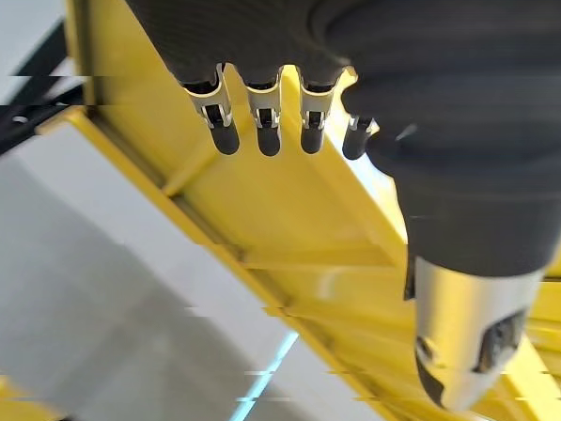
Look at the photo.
The distance from the camera to point [151, 275] comes out to 622 mm.
The distance from the camera to point [537, 270] comes out to 64 mm.
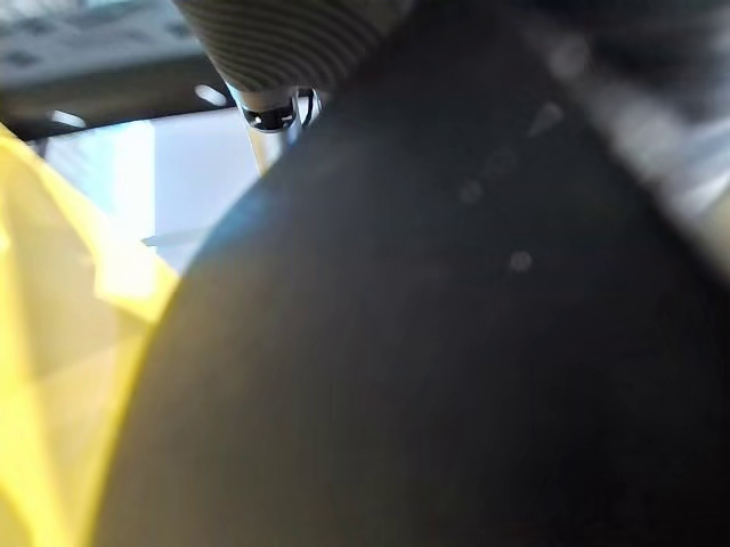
The distance from the camera to point [565, 478] comes out to 45 mm.
The distance from the camera to point [657, 442] comes out to 43 mm.
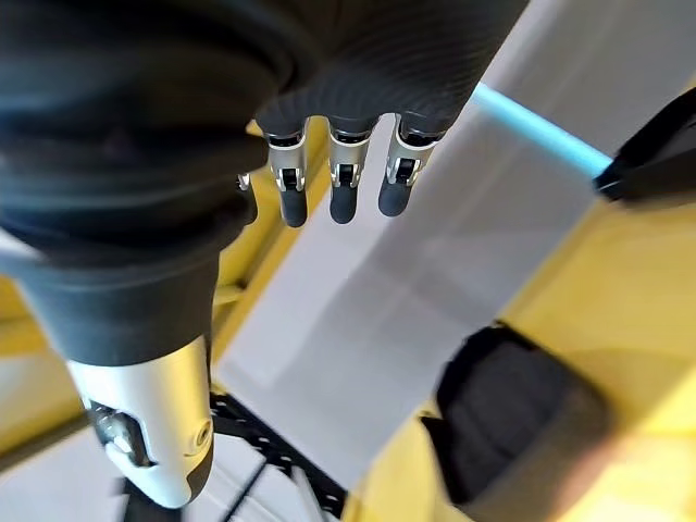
The distance from the camera to point [439, 190] comes out to 670 mm.
The distance from the camera to point [401, 347] comes out to 719 mm.
